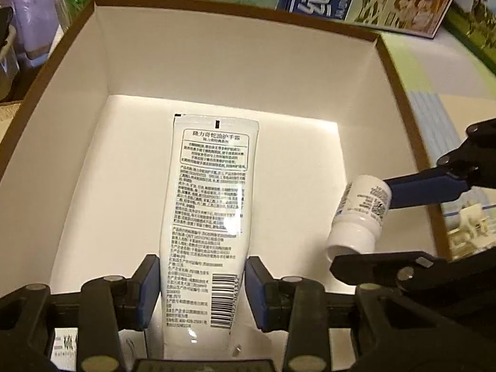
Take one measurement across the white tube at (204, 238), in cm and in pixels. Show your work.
Real size: about 3.9 cm
Edges: (161, 234), (248, 243)
Size in pixels = sqrt((248 - 161)^2 + (243 - 234)^2) = 87 px
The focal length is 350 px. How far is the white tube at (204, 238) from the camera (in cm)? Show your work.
Distance = focal length * real size / size in pixels = 350 * 3.9 / 87 = 15.7 cm
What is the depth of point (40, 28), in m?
1.375
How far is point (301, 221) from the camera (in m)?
0.285
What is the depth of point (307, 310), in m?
0.082
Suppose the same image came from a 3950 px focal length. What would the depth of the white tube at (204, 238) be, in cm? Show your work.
Distance = focal length * real size / size in pixels = 3950 * 3.9 / 87 = 177.1 cm
